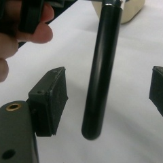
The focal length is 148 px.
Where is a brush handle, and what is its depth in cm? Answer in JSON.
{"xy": [100, 74], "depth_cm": 7.8}
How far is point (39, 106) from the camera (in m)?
0.071
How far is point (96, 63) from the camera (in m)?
0.078
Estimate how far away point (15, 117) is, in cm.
6.2
